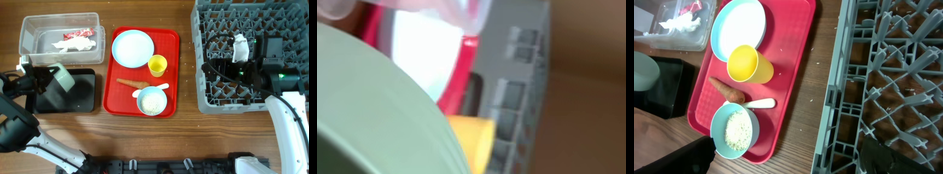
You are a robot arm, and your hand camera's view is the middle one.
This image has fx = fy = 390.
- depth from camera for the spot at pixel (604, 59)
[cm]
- 104 centimetres
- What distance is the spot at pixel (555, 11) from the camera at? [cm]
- 87 centimetres
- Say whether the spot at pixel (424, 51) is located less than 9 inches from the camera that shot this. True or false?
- false
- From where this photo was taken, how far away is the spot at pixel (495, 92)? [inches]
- 25 inches
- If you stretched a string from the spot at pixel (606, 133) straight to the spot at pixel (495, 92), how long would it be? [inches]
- 25 inches
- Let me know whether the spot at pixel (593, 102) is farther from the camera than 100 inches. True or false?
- false
